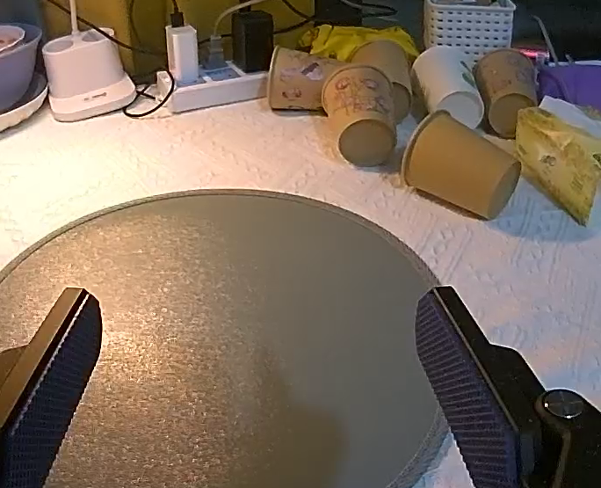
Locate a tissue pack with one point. (582, 155)
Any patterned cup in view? yes
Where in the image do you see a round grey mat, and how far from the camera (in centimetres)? (206, 347), 31.4 cm
